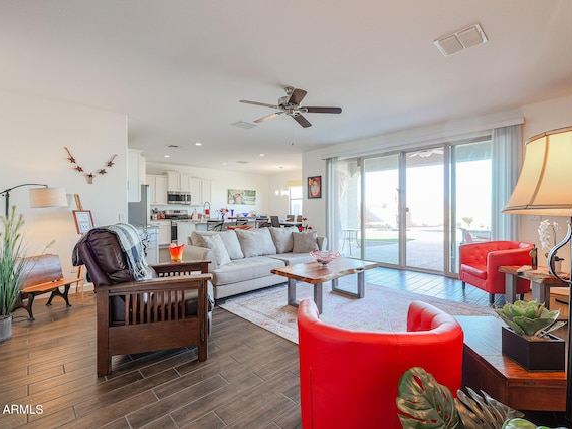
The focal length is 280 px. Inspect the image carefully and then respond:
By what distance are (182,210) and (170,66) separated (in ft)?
22.4

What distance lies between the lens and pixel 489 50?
2501 millimetres

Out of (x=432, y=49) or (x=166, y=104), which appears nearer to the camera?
(x=432, y=49)

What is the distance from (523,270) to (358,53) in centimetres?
271

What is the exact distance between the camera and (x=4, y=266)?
2436mm

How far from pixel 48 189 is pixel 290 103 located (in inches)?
120

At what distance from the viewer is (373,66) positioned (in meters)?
2.82

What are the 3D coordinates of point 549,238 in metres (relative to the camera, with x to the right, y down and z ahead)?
(3.50, 0.32, 3.57)

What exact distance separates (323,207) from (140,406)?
5356 millimetres

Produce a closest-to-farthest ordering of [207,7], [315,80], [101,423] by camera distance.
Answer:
[101,423] → [207,7] → [315,80]

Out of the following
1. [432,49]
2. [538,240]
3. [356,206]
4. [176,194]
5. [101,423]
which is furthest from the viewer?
[176,194]

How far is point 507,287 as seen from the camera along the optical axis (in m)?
2.98

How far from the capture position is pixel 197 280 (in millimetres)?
2085

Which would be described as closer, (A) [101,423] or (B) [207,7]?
(A) [101,423]

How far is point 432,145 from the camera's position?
4.83 m

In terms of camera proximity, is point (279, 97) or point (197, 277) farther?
point (279, 97)

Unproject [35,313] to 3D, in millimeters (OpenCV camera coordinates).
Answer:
(-2767, 1104, 3119)

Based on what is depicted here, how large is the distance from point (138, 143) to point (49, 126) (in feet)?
7.69

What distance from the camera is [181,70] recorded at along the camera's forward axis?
9.64 ft

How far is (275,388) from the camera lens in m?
1.80

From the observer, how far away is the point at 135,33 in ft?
7.58

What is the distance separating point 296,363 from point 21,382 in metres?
1.86

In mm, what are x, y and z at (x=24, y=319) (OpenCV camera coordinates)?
(-2714, 1099, 2932)
